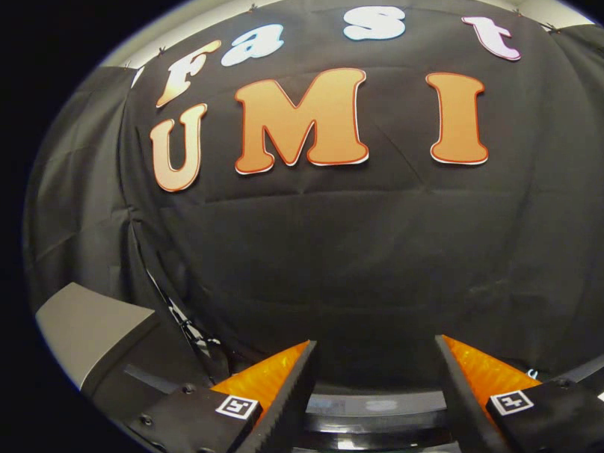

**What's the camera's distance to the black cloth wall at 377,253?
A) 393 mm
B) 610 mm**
B

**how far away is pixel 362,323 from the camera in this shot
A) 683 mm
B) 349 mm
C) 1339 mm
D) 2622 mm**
A

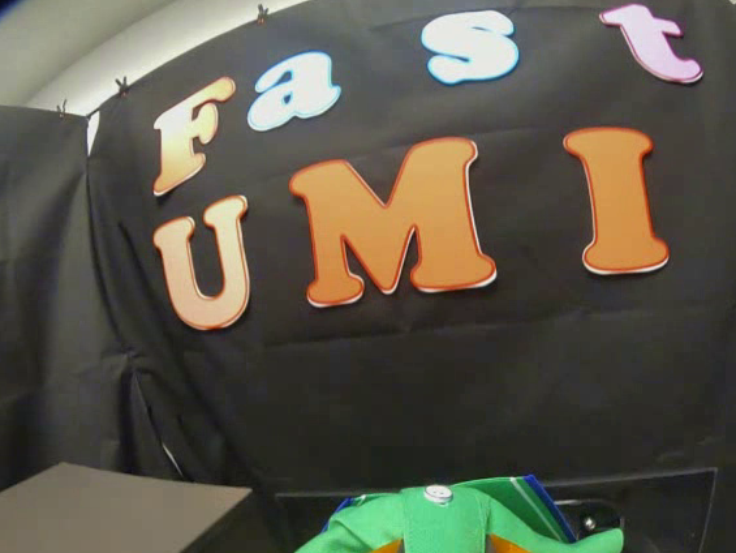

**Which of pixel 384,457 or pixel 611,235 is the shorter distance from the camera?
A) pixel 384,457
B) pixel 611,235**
B

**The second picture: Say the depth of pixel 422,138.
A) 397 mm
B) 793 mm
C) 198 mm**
B

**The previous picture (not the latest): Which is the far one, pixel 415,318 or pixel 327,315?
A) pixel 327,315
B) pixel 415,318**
A

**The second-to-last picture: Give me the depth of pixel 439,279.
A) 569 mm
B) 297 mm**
A

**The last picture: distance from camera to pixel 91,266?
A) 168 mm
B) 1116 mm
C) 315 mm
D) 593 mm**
B

